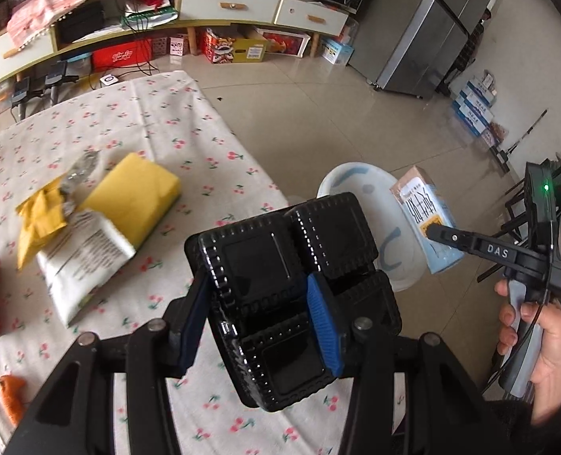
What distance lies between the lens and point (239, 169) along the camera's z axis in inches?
10.31

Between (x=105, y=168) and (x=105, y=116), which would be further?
(x=105, y=116)

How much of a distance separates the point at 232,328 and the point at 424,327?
76.7cm

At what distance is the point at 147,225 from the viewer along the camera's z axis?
6.81 inches

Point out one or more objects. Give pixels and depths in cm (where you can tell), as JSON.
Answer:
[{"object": "cherry-print tablecloth", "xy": [149, 126], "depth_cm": 24.3}, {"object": "carton", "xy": [427, 214], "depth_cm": 24.2}, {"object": "black plastic compartment tray", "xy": [289, 296], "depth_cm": 11.8}, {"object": "yellow packet", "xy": [137, 194], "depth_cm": 17.4}, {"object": "orange scrap", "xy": [13, 395]}, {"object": "fridge", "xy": [434, 32]}]

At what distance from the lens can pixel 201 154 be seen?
9.98 inches

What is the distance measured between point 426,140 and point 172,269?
154.8cm

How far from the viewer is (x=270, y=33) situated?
1.00m

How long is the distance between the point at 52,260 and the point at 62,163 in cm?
14.0

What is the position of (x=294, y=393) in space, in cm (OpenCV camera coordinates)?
(0.9, 8.5, 10.4)

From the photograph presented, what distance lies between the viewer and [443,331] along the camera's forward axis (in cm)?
65.0

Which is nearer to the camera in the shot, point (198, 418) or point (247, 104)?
point (198, 418)

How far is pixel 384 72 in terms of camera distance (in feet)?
3.95

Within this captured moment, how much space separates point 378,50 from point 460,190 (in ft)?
3.23

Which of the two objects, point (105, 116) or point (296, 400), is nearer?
point (296, 400)

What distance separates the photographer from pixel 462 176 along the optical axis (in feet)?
3.99

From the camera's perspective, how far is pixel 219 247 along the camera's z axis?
113 millimetres

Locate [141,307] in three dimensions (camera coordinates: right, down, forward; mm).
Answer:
(-109, 66, 164)
